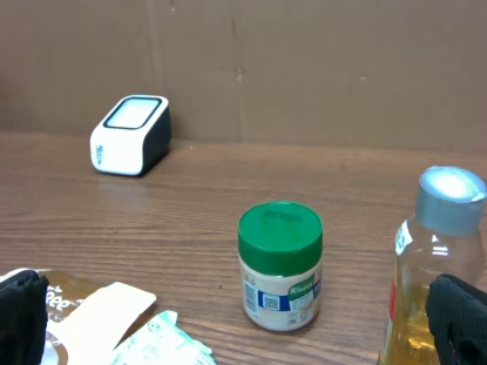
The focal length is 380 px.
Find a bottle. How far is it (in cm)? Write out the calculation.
Location: (439, 238)
Endpoints: (395, 263), (480, 275)
Apparent size = √((480 − 395)² + (275 − 263)²) = 86 px
True size ≈ 4.3 cm
Distance from the camera = focal length × true size ÷ apparent size = 380 × 4.3 ÷ 86 = 19.0 cm
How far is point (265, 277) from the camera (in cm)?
27.9
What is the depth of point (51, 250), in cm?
41.6
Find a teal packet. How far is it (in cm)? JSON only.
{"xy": [160, 344], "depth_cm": 27.0}
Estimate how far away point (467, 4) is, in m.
0.502
